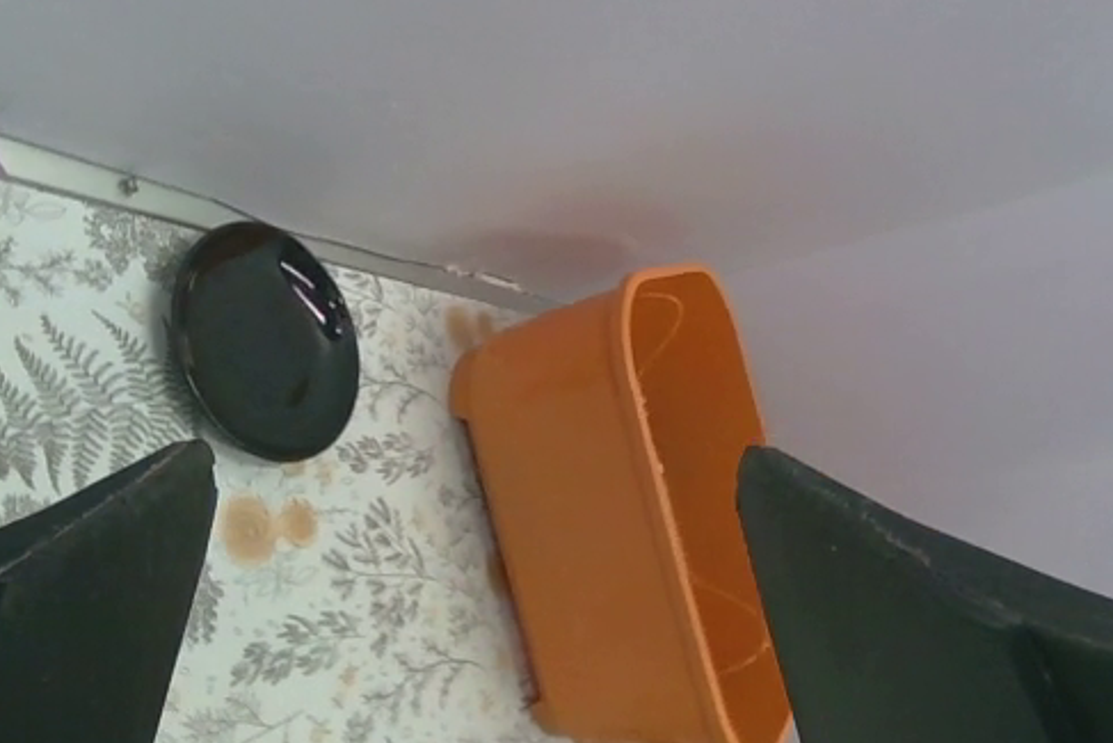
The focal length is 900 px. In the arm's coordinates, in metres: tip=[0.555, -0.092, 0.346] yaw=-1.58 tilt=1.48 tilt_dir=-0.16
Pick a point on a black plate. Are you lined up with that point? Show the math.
Black plate: pixel (263, 332)
Where the gripper would land, going straight down: left of the image
Offset right in the image ≈ 0.208 m
Offset up in the image ≈ 0.227 m
Image right, in the arm's axes = (cos(yaw), sin(yaw)) = (cos(-1.58), sin(-1.58)) = (-0.009, -1.000)
Image up, in the arm's axes = (-sin(yaw), cos(yaw)) = (1.000, -0.009)
Move = offset right × image right + offset up × image up = 0.208 × (-0.009, -1.000) + 0.227 × (1.000, -0.009) = (0.225, -0.210) m
Target = tip + move = (0.555, -0.092) + (0.225, -0.210) = (0.780, -0.302) m
Length of the move = √(0.225² + (-0.210)²) = 0.308 m
Lined up (within 0.02 m)? 0.308 ≥ 0.02, so no
